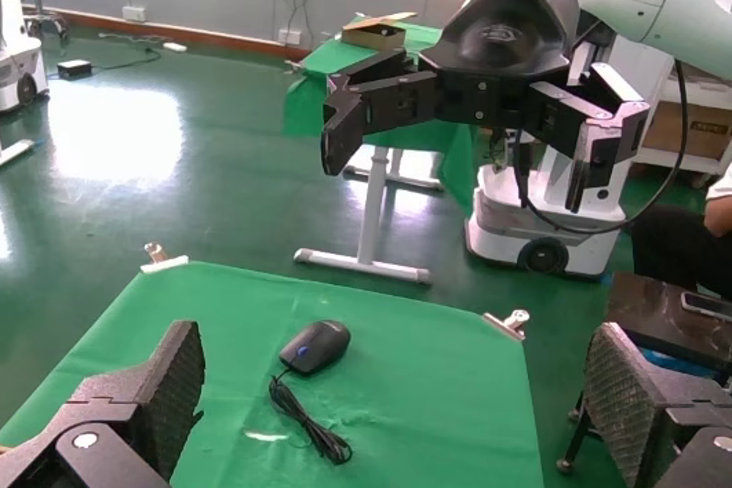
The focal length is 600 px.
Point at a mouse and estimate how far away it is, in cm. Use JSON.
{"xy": [319, 345], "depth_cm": 75.7}
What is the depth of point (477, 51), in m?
0.28
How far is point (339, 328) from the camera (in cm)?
78.3
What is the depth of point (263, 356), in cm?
76.7
